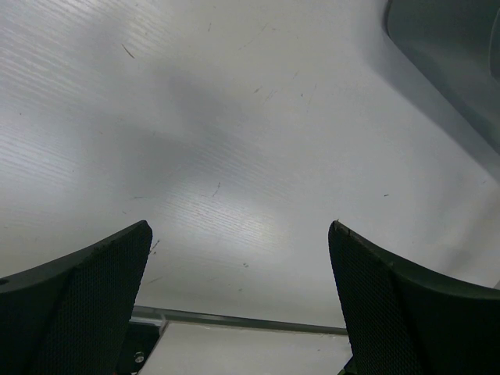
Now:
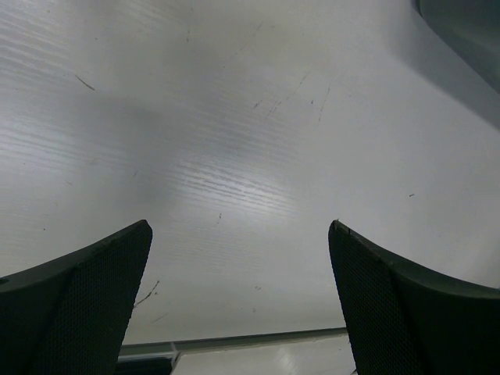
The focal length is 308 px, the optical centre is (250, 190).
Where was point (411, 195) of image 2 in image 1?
[385, 195]
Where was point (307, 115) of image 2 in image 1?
[297, 105]
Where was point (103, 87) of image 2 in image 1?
[141, 57]
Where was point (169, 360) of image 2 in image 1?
[158, 328]
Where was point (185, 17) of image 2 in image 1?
[209, 12]
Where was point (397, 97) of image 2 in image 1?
[372, 101]
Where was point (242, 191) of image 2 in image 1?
[239, 164]
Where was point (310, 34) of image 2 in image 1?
[302, 39]
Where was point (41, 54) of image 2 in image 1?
[100, 25]
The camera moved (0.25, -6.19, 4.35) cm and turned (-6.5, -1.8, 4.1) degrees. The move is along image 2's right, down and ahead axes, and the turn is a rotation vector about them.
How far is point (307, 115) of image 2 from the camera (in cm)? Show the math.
Same point in image 1: (297, 105)
Lens distortion: small
Corrected for the turn = (297, 105) rotated by (6.5, 1.8, -4.1) degrees = (301, 62)
Shift in y = 62 − 115 = -53 px
Pixels from centre = 62 − 190 = -128 px
Depth = (focal length × move down − pixels from centre × move ahead) / shift = (308 × (-6.19) − (-128) × 4.35) / (-53) = (-1906.52 − (-556.8)) / (-53) = -1349.72 / (-53) = 25.5 cm
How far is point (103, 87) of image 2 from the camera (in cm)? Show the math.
Same point in image 1: (141, 57)
Lens distortion: small
Corrected for the turn = (141, 57) rotated by (6.5, 1.8, -4.1) degrees = (135, 23)
Shift in y = 23 − 87 = -64 px
Pixels from centre = 23 − 190 = -167 px
Depth = (focal length × move down − pixels from centre × move ahead) / shift = (308 × (-6.19) − (-167) × 4.35) / (-64) = (-1906.52 − (-726.45)) / (-64) = -1180.07 / (-64) = 18.4 cm
